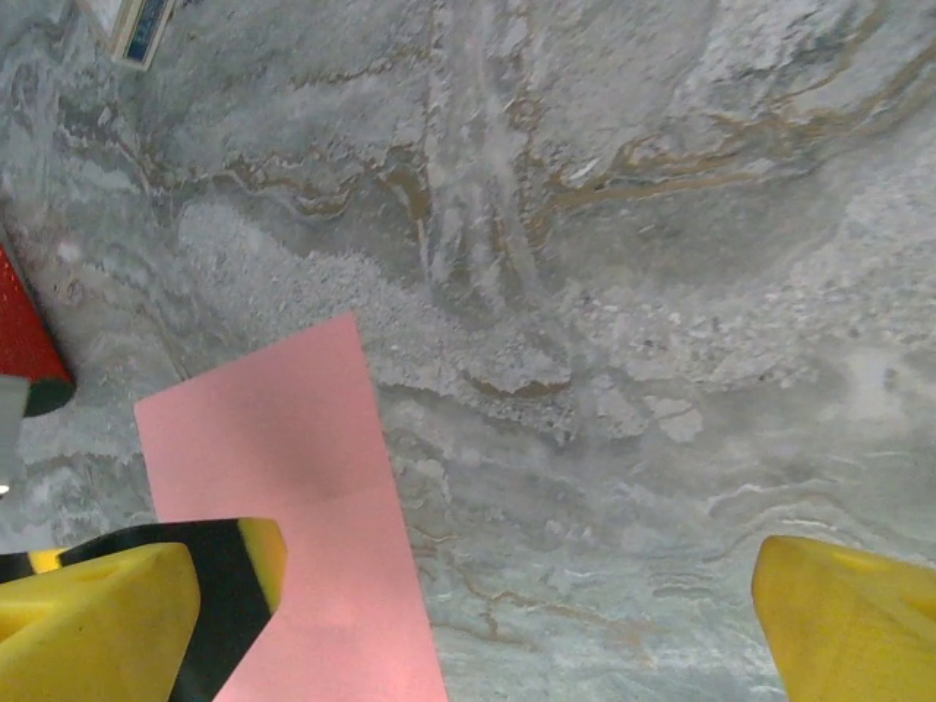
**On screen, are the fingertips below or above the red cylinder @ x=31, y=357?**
below

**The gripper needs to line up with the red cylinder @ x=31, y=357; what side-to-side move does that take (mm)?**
284 left

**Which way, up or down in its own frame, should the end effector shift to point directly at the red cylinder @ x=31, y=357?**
down

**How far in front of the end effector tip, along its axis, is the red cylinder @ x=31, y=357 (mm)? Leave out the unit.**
262

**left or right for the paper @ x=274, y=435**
left

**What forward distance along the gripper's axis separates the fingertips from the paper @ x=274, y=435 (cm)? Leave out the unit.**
15.3

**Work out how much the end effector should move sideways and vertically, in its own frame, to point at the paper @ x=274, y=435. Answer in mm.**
91 left, then 75 down

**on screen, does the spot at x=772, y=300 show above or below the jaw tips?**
above

